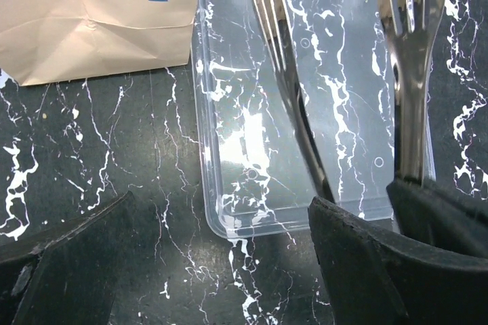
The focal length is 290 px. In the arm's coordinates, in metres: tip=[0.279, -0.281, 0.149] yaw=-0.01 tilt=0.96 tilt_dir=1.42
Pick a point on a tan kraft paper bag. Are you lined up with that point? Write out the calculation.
Tan kraft paper bag: pixel (53, 40)
Spot straight below the gripper: (197, 195)
Error right in the image ≈ -0.114 m
Error up in the image ≈ 0.117 m
Image right, in the arm's axes = (cos(yaw), sin(yaw)) = (cos(-0.01), sin(-0.01)) = (1.000, -0.010)
Image up, in the arm's axes = (-sin(yaw), cos(yaw)) = (0.010, 1.000)
Move = error right × image right + error up × image up = -0.114 × (1.000, -0.010) + 0.117 × (0.010, 1.000) = (-0.113, 0.118) m
Target = tip + move = (0.279, -0.281) + (-0.113, 0.118) = (0.166, -0.163) m
Length of the move = √((-0.113)² + 0.118²) = 0.163 m
Lined up (within 0.02 m)? 0.163 ≥ 0.02, so no
